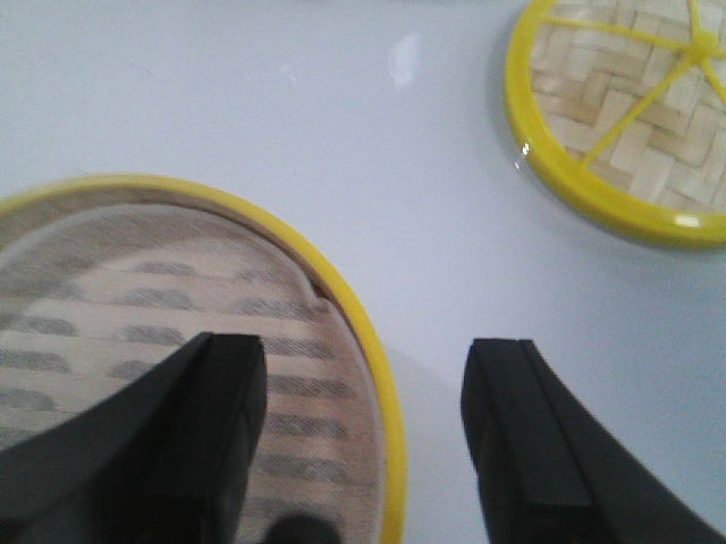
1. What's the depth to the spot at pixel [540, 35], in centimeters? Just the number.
38.4
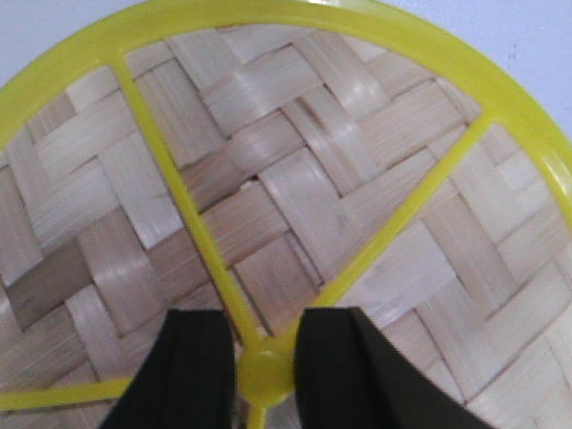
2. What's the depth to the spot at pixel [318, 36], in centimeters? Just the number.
15.3
